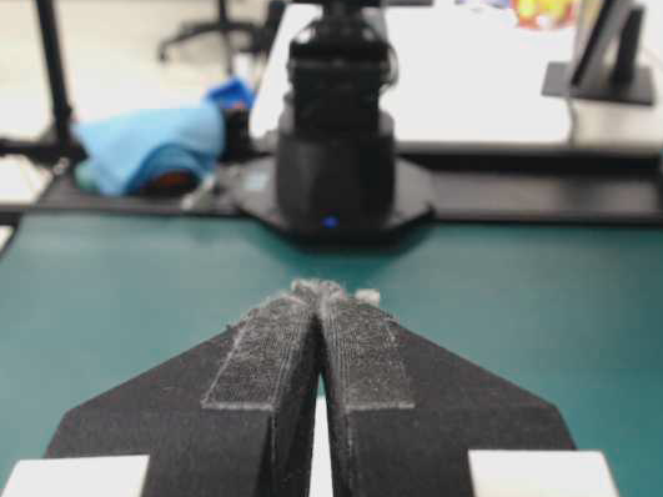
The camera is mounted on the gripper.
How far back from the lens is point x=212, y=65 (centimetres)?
Approx. 363.3 cm.

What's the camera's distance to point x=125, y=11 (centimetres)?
Approx. 448.2 cm.

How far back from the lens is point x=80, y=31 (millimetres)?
Approx. 4099 mm.

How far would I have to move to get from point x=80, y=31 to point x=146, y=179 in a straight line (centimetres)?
Approx. 359.0 cm.

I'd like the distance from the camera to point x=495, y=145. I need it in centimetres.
Approx. 96.1 cm.

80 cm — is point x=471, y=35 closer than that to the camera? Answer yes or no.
No.

